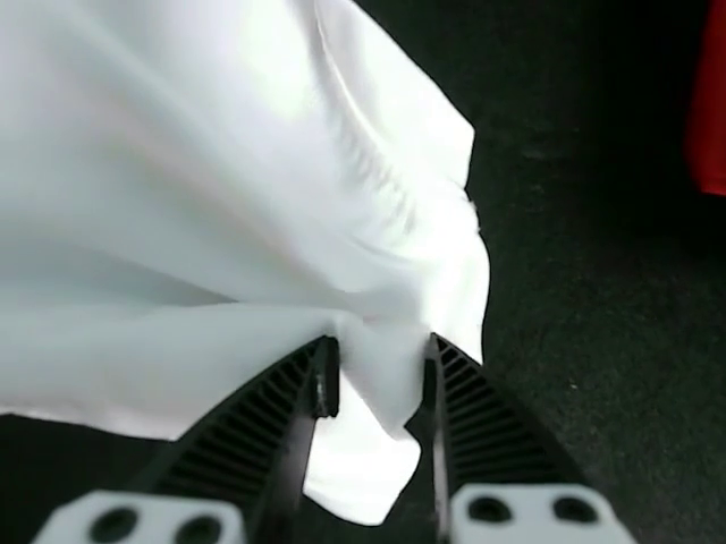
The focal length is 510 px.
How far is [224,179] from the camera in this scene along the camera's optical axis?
137 mm

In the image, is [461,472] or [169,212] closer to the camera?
[461,472]

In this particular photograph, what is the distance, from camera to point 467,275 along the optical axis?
0.142 meters

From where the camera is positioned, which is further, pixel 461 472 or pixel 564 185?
pixel 564 185

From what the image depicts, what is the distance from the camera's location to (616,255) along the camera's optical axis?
0.500 ft

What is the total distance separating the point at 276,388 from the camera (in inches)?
4.27

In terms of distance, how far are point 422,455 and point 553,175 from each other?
89mm

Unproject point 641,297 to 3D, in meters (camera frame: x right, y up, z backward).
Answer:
(0.084, -0.010, -0.153)

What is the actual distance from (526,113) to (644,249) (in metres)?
0.053

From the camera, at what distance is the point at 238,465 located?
87mm

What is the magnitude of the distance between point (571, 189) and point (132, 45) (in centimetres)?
12.7

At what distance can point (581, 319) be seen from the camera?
0.503ft

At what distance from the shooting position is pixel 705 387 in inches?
6.09

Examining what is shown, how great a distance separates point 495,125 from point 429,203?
33mm

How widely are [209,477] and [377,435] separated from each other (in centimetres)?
6.9

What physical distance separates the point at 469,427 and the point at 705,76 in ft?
0.406

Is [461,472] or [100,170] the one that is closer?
[461,472]

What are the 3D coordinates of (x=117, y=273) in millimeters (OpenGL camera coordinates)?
(-66, -2, -142)

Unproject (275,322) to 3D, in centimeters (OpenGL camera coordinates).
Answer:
(-2.2, -1.6, -14.0)

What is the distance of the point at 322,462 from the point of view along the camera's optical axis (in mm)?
143

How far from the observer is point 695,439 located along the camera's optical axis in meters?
0.156
